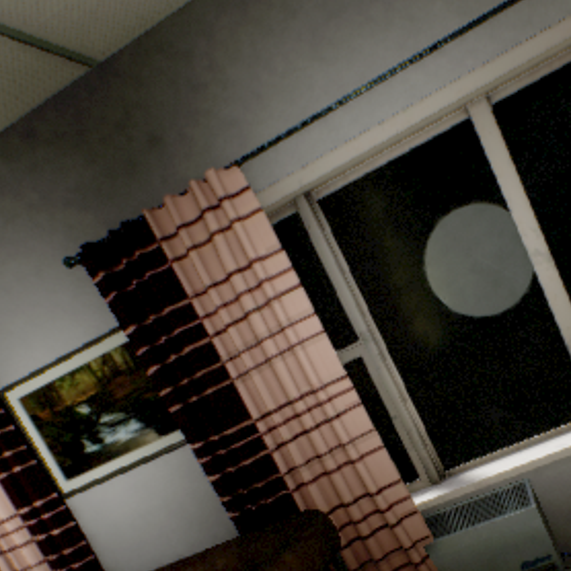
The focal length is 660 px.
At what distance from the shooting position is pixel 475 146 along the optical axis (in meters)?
3.20

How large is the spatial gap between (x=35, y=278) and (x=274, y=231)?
133 centimetres

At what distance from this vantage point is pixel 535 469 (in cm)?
299

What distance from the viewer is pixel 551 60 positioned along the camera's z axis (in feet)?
9.95

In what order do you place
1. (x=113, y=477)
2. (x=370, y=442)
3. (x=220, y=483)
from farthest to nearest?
1. (x=113, y=477)
2. (x=220, y=483)
3. (x=370, y=442)

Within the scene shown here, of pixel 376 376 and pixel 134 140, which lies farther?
pixel 134 140

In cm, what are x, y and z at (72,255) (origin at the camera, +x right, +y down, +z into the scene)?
(-106, -10, 389)

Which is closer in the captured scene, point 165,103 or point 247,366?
point 247,366

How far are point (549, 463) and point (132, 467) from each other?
2.32m

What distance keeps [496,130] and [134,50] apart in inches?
68.7

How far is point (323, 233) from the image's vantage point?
3.48 metres

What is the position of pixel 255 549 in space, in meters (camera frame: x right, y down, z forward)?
(-0.15, 1.32, 3.20)

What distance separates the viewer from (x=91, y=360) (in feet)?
12.8

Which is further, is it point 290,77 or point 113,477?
point 113,477

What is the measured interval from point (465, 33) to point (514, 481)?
202 centimetres

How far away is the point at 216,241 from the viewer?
132 inches

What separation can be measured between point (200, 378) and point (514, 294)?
1630mm

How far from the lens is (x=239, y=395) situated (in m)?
3.41

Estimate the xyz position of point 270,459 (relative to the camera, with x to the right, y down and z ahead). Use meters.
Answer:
(-0.08, 0.91, 3.40)

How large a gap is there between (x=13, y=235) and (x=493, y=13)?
8.78 ft

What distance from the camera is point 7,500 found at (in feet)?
13.2

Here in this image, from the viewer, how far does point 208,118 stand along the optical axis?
3.53 metres

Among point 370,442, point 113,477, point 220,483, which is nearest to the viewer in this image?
point 370,442
